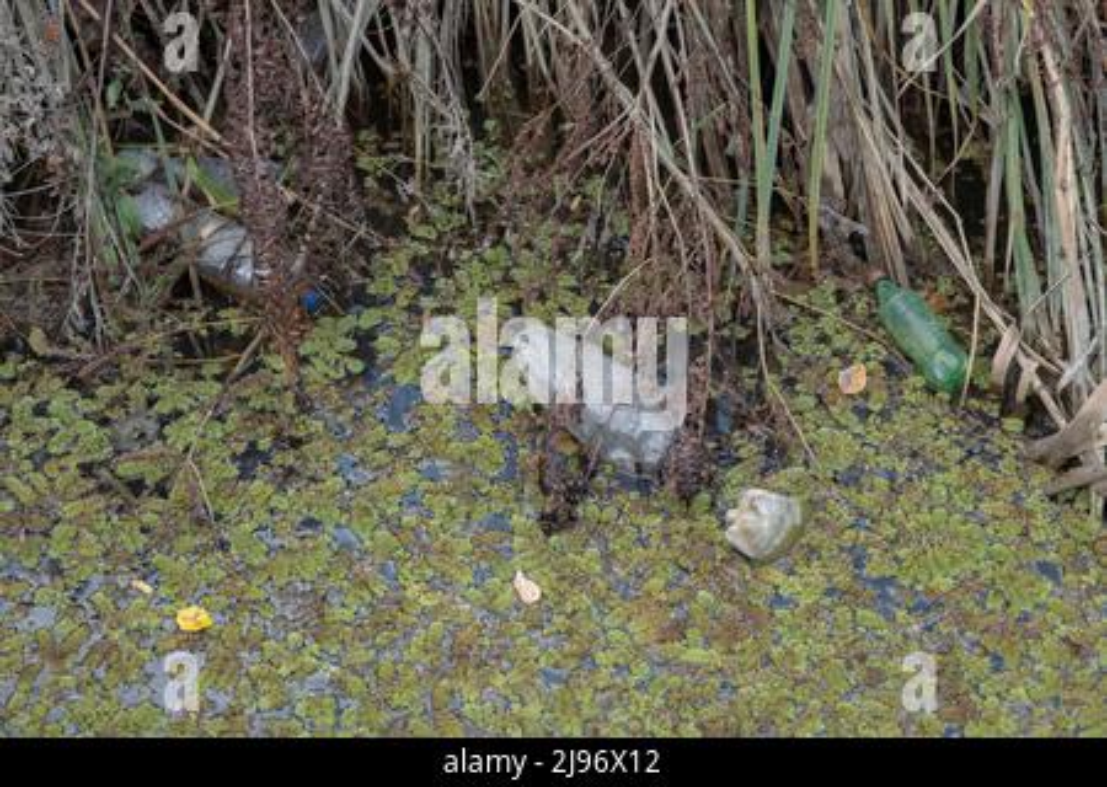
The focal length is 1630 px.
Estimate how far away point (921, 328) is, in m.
2.627
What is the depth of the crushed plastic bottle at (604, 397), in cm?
246.5
